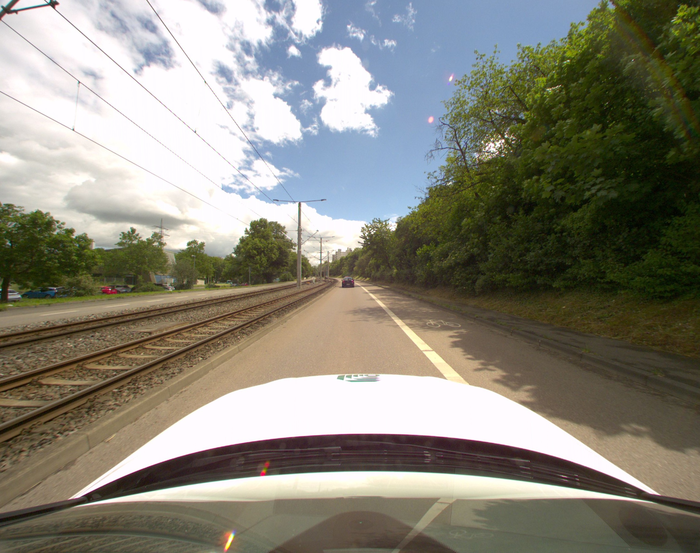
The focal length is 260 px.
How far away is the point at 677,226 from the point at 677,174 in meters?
1.75

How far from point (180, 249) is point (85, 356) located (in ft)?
218

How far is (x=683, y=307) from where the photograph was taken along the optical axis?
5.20 metres

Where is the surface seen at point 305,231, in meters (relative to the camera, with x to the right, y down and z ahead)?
(-6.05, -5.35, 32.34)

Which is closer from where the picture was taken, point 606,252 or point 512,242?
point 606,252

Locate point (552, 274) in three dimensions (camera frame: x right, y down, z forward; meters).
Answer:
(6.73, -0.02, 8.92)

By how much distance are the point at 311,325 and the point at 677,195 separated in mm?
9504

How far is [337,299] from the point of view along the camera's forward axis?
1800cm

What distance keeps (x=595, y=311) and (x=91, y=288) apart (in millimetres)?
38304

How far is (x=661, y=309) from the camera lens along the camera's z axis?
5472 millimetres

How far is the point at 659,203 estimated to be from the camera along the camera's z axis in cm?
615

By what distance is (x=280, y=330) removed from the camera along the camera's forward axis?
24.7ft

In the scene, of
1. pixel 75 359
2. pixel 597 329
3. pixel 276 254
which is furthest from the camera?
pixel 276 254

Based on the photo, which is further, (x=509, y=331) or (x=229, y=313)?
(x=229, y=313)

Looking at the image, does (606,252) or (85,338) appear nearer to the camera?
(85,338)

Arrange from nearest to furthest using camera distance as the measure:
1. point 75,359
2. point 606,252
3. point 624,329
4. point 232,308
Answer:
point 75,359, point 624,329, point 606,252, point 232,308

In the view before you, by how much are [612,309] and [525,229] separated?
12.1 ft

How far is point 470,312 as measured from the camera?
9429 millimetres

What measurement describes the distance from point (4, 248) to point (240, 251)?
29.9 m

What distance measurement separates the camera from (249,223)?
50942 mm

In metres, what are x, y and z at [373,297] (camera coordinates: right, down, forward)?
(1.28, 1.59, 18.32)

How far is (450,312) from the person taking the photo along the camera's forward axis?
10778 mm

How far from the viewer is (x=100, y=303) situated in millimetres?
17295
